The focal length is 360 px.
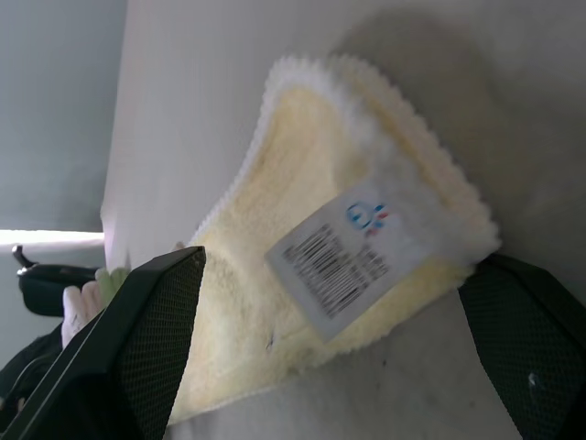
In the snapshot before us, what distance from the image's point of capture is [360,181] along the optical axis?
0.092 m

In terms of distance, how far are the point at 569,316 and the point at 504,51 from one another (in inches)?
2.55

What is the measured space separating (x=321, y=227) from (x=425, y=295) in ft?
0.119

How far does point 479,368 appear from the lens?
9.2 cm

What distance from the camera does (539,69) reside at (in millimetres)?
84

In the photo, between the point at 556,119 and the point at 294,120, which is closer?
the point at 556,119

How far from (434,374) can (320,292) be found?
0.145ft

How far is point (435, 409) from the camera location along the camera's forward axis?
0.104 metres

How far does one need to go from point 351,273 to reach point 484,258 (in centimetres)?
3.2

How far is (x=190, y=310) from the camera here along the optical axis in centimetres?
9.1

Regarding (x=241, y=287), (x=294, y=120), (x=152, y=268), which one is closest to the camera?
(x=152, y=268)

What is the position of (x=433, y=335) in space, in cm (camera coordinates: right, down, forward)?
(4.1, 3.3, 10.2)

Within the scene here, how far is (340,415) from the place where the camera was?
13.7 cm

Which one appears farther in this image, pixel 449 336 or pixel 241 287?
pixel 241 287

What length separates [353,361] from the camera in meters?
0.131

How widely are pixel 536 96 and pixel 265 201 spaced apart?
100mm

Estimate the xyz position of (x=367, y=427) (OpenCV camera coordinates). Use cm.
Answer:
(2.8, 7.4, 12.8)

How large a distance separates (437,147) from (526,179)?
22 mm

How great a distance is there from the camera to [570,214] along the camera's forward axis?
80 mm

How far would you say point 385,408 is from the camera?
121mm

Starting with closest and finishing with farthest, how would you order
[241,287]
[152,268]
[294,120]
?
[152,268], [294,120], [241,287]

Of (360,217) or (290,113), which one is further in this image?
(290,113)

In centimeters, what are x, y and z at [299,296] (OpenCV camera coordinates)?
(0.3, 2.0, 9.3)
